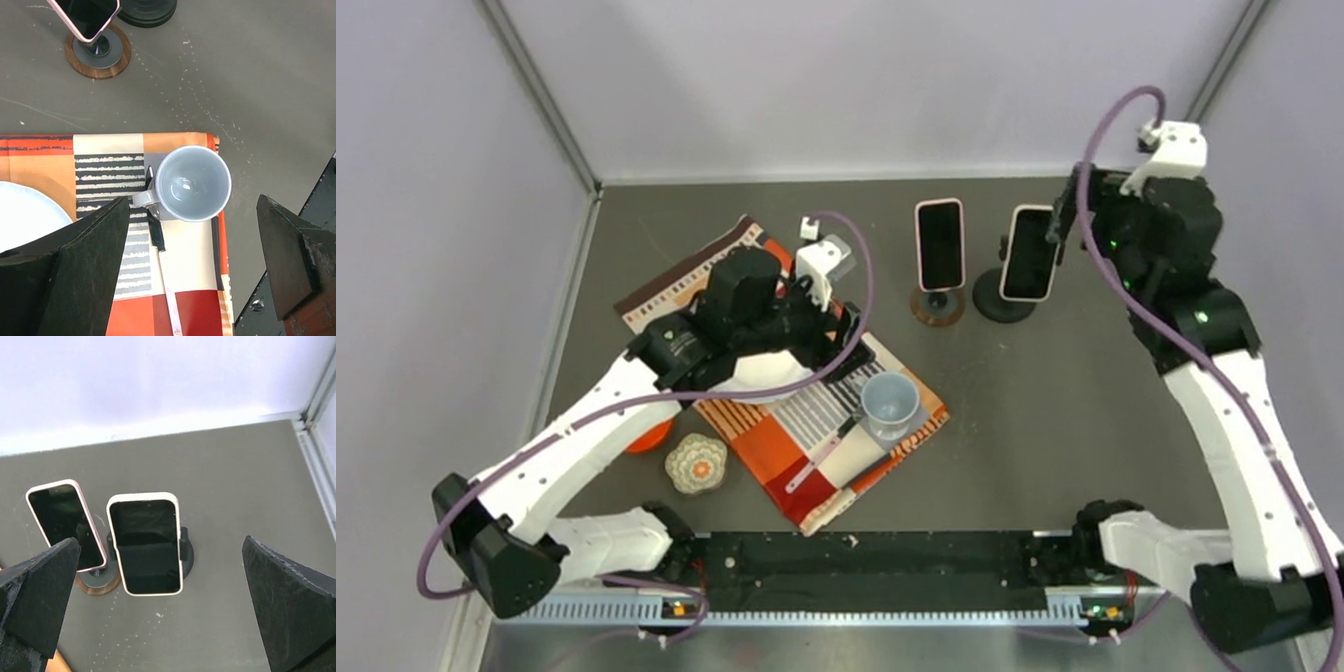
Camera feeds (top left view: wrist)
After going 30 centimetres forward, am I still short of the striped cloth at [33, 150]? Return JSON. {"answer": false}
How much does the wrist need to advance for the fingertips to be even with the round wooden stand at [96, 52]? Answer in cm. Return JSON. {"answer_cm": 30.0}
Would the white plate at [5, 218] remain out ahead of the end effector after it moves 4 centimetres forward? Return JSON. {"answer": true}
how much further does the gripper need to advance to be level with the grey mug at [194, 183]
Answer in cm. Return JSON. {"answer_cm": 14.2}
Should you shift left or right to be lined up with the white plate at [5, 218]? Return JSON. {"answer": "left"}
